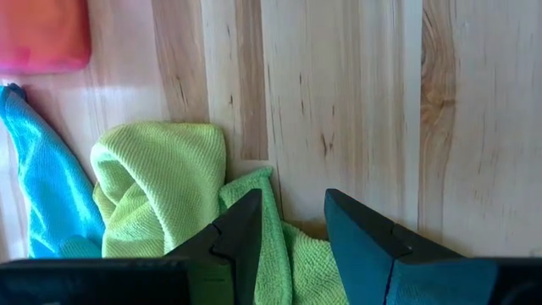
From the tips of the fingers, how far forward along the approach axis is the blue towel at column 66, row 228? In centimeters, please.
About 13 cm

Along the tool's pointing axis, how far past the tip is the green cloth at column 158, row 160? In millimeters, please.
About 61 mm

